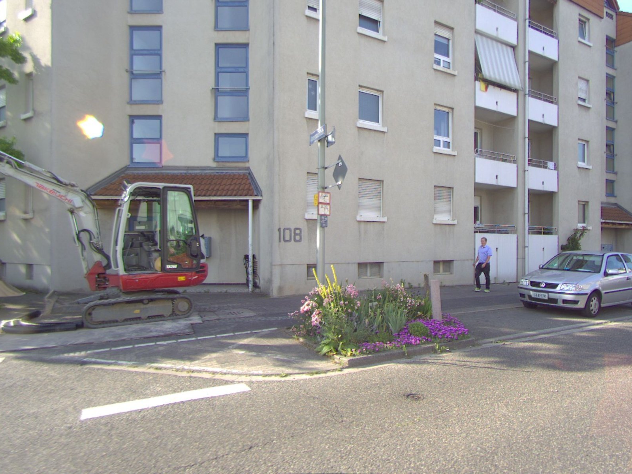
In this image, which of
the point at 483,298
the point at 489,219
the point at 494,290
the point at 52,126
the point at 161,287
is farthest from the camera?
the point at 489,219

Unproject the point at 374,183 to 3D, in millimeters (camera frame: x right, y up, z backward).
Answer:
(1854, 1617, -12292)

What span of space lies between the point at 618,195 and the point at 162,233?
916 inches

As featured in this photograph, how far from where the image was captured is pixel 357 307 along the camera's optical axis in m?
6.41

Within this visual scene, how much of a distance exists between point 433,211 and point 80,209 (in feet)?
34.3

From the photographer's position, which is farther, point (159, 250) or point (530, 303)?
point (530, 303)

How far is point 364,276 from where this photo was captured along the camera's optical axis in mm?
12018

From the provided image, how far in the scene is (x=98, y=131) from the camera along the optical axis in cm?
1205

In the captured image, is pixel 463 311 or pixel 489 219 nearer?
pixel 463 311

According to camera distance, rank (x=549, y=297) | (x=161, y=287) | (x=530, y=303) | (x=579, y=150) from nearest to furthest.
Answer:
(x=161, y=287) < (x=549, y=297) < (x=530, y=303) < (x=579, y=150)

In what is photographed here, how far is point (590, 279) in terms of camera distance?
8.24m

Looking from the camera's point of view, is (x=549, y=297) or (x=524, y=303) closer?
(x=549, y=297)

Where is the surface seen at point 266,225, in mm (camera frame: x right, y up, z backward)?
(-1363, 293, -10792)

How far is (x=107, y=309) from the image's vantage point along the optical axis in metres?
7.04

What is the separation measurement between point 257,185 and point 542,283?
7834 mm

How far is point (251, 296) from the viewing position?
10.7 metres

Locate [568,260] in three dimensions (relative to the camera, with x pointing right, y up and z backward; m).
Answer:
(6.77, -0.60, -10.07)

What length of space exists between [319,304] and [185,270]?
297cm

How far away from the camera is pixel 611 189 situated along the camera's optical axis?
811 inches

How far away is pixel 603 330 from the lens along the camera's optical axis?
6.76 metres

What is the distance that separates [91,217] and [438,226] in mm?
10377

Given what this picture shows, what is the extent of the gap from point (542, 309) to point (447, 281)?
4.71m

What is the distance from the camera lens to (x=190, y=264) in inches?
302
